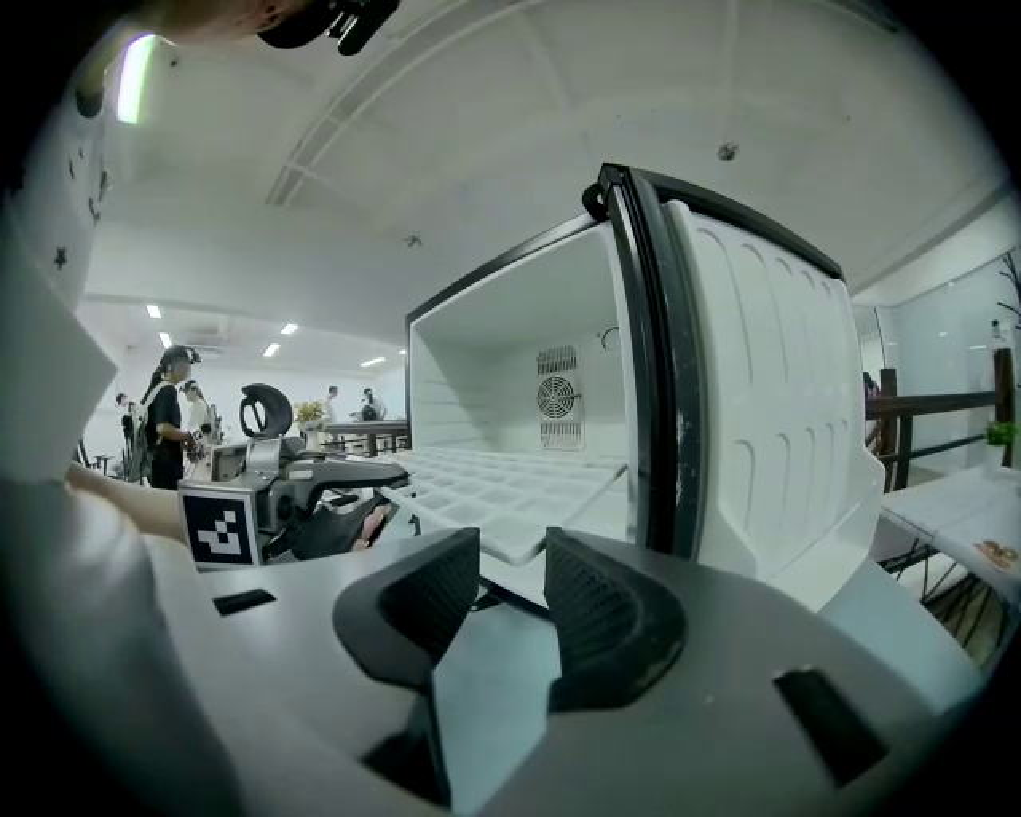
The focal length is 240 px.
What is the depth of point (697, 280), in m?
0.132
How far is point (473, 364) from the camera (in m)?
0.520
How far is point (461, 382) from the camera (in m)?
0.496
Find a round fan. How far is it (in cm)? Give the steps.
Location: (554, 398)
Opposite edges: (541, 412), (569, 383)
Size in pixels = √((569 − 541)² + (412 − 383)²) = 40 px
Real size ≈ 7.8 cm
Depth = focal length × real size ÷ size in pixels = 240 × 7.8 ÷ 40 = 46.8 cm
